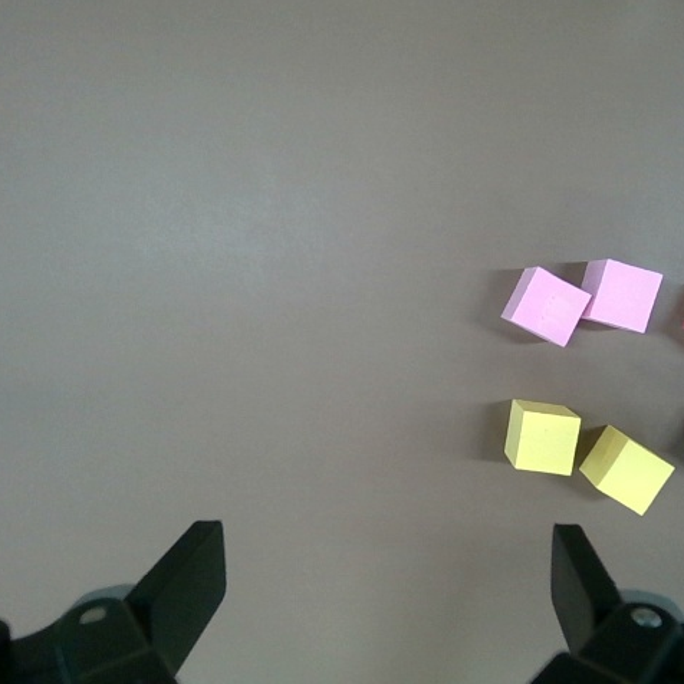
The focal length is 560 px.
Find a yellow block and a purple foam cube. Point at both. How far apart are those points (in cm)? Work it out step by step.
Yellow block: at (627, 472), depth ≈ 58.4 cm
Purple foam cube: at (624, 289), depth ≈ 56.4 cm
Difference in the image plane ≈ 19.0 cm
Depth difference = 58.4 - 56.4 = 2.0 cm
Total distance = sqrt(difference in the image plane^2 + depth difference^2) = sqrt(19.0^2 + 2.0^2) = 19.1 cm
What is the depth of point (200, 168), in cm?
59.5
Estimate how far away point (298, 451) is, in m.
0.632
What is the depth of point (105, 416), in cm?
62.1
